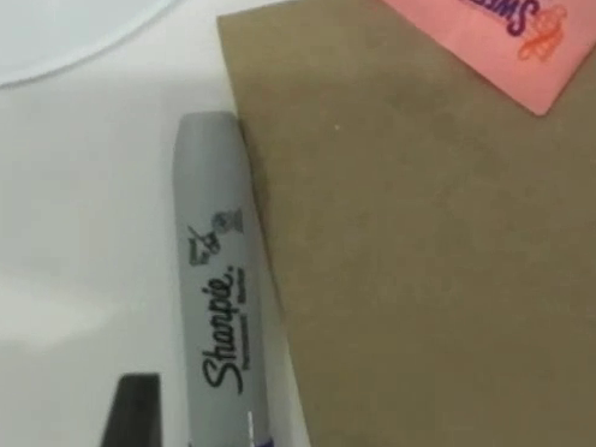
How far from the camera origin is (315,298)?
238 mm

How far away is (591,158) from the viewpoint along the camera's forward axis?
24.3cm

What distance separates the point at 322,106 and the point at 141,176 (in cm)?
5.0

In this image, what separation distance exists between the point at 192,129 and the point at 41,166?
41 mm

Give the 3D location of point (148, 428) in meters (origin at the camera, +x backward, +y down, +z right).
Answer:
(-0.132, 0.032, -0.023)

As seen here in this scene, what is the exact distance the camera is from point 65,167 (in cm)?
22.5

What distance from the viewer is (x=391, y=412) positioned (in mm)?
245

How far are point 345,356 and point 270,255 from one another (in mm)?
35

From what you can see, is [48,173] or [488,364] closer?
[48,173]

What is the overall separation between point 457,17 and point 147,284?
105 millimetres

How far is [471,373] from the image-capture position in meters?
0.246

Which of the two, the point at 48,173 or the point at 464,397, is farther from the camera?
the point at 464,397

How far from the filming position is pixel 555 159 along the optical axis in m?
0.241

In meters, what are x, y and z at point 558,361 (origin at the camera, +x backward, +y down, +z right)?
(-0.249, 0.039, 0.072)

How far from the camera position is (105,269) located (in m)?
0.230

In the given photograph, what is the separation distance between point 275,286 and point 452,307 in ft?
0.159

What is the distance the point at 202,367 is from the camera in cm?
22.4

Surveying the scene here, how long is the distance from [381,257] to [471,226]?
25 mm

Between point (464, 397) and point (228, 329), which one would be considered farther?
point (464, 397)

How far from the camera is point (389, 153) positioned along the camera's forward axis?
9.29 inches

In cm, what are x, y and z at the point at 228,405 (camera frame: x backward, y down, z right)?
(-22.5, 4.7, -1.8)
